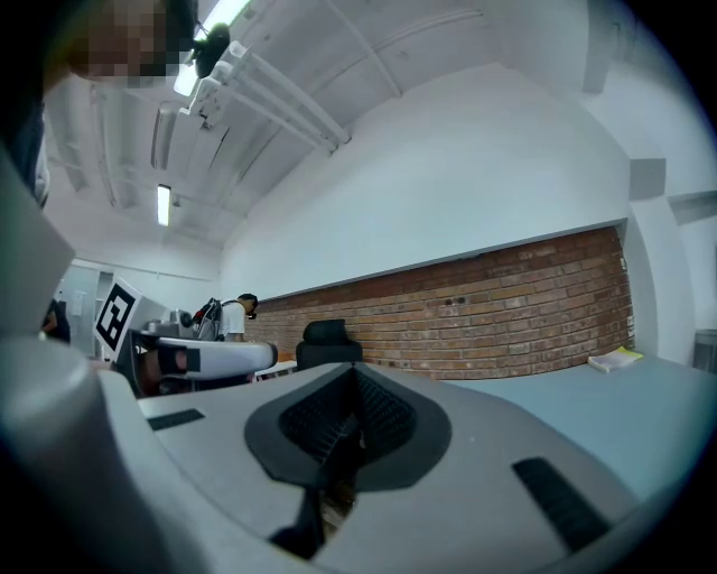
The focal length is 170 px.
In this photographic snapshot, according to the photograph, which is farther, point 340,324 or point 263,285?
point 263,285

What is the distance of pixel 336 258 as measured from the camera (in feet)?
3.99

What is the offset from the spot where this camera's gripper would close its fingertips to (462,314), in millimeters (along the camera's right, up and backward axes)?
(579, -117, -718)

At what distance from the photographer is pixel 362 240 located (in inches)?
43.51

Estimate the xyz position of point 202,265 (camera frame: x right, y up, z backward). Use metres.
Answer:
(-3.568, 0.415, -3.084)

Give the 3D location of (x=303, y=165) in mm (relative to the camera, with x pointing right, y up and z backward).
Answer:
(-655, 1433, -1763)

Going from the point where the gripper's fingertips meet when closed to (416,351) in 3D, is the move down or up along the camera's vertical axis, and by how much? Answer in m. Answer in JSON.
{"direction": "down", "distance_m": 0.355}

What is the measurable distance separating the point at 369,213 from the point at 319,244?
0.48 meters

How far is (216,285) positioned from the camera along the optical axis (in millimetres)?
3276

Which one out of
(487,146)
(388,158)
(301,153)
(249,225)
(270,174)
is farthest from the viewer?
(249,225)

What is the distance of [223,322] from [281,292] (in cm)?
60.5

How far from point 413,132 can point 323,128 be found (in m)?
0.91

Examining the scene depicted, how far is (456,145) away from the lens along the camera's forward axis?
0.78 m

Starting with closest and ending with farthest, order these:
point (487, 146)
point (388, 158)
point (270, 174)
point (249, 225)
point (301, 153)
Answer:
point (487, 146) → point (388, 158) → point (301, 153) → point (270, 174) → point (249, 225)

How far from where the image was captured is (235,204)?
2400 millimetres

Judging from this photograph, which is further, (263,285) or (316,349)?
(263,285)

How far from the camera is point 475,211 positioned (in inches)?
28.31

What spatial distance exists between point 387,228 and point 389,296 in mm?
437

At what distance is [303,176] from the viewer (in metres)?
1.71

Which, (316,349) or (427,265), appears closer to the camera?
(427,265)

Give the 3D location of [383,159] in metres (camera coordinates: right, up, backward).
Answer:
(0.199, 0.918, -1.087)

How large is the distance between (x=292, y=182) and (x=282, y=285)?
4.218 feet

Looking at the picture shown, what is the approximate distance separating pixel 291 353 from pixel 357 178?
1.73m

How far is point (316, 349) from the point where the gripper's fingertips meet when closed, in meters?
1.13

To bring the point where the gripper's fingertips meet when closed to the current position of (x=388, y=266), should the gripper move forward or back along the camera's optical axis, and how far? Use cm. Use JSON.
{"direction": "forward", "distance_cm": 86.6}

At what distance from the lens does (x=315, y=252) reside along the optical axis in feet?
4.48

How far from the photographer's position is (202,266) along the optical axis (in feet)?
10.11
